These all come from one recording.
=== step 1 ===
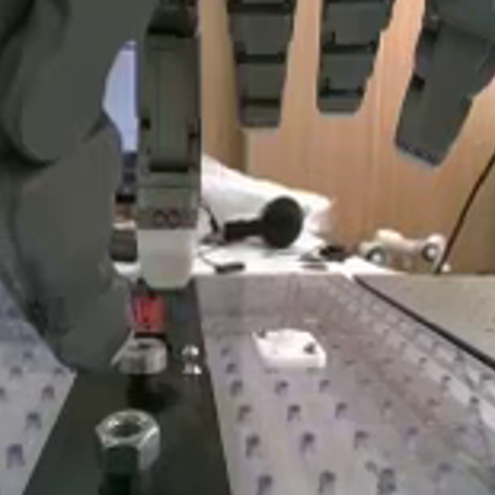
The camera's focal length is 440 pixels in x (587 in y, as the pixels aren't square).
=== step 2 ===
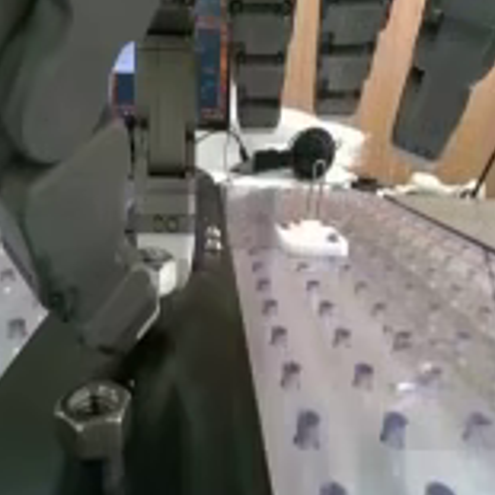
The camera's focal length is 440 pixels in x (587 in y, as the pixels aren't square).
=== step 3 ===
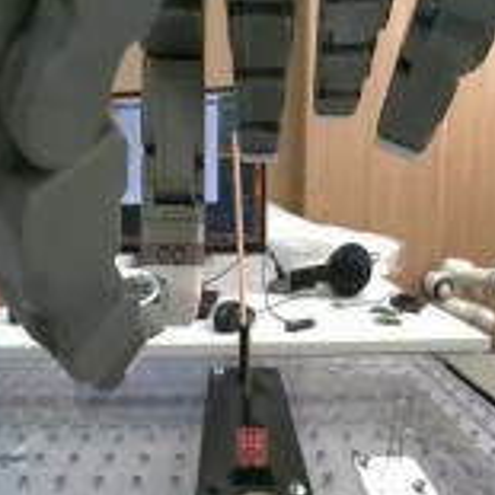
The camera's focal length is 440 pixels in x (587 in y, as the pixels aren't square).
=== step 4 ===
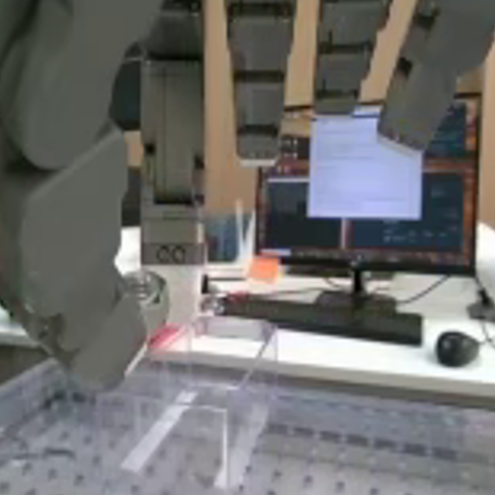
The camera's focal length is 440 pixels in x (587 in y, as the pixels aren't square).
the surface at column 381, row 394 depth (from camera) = 29.3 inches.
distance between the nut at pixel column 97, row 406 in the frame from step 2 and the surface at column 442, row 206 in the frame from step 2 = 17.8 inches.
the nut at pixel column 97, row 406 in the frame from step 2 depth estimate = 3.2 inches.
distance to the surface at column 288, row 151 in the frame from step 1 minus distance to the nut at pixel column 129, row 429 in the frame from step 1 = 98.1 inches.
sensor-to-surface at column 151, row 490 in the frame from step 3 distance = 10.4 inches.
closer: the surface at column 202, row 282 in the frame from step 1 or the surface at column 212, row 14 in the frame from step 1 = The surface at column 202, row 282 in the frame from step 1.
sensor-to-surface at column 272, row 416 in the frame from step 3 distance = 13.1 inches.
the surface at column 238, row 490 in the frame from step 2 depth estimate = 3.4 inches.
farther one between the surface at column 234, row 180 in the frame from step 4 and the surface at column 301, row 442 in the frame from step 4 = The surface at column 234, row 180 in the frame from step 4.
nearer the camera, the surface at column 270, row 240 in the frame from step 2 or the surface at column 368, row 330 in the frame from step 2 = The surface at column 368, row 330 in the frame from step 2.
